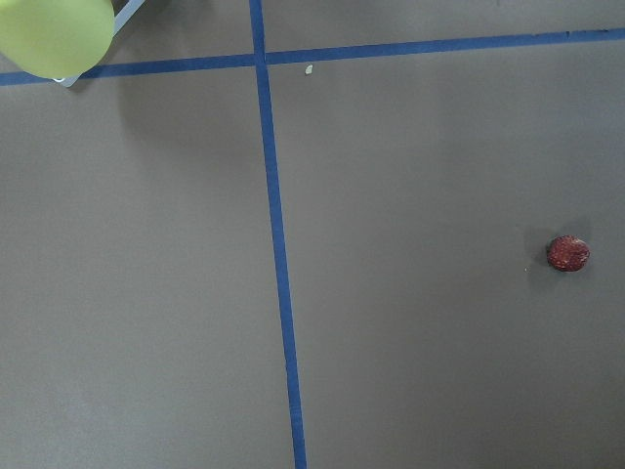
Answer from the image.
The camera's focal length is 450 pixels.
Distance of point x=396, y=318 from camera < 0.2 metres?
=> Nope.
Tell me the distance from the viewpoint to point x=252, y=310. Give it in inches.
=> That's 15.1 inches.
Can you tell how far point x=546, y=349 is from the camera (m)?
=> 0.401 metres or so.
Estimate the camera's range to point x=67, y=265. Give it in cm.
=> Estimated at 37.3 centimetres.
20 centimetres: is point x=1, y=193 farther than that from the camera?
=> Yep.
